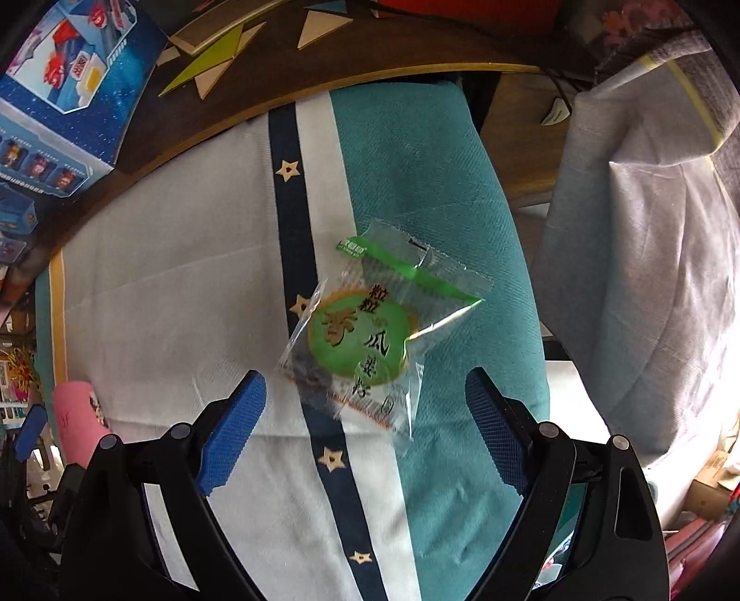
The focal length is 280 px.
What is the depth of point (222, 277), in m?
0.165
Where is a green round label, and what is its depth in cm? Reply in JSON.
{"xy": [358, 332], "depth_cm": 12.3}
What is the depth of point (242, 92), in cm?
16.0
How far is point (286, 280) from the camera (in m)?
0.161
